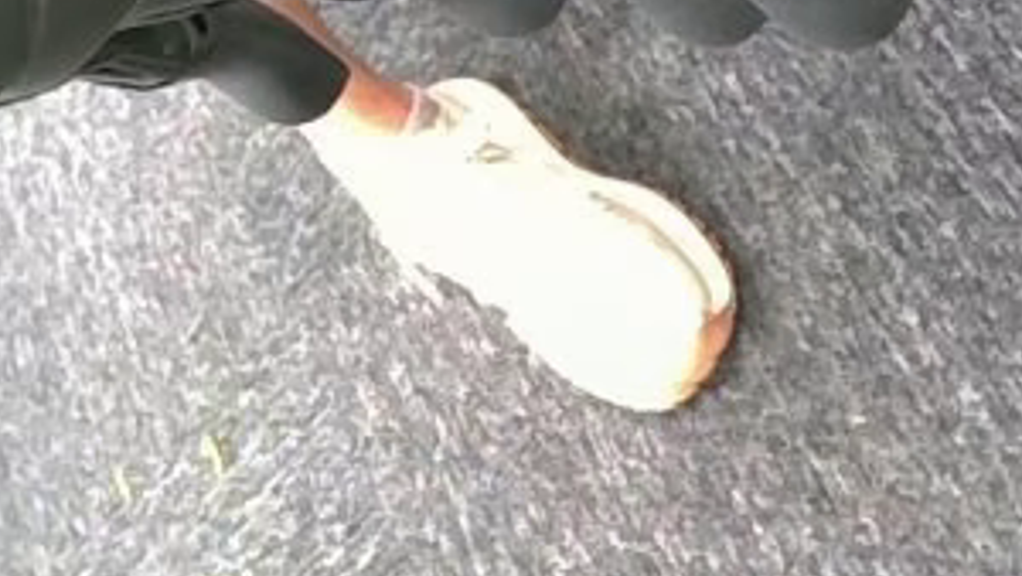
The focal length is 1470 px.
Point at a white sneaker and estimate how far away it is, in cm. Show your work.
Location: (577, 253)
Endpoints: (482, 301), (570, 163)
Apparent span = sqrt((570 - 482)^2 + (301 - 163)^2) = 164 px
Real span ≈ 8.8 cm
Distance from the camera = focal length * real span / apparent span = 1470 * 8.8 / 164 = 78.9 cm
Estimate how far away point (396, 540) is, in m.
0.879
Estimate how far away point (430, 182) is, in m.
0.822
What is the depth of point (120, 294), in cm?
110.8
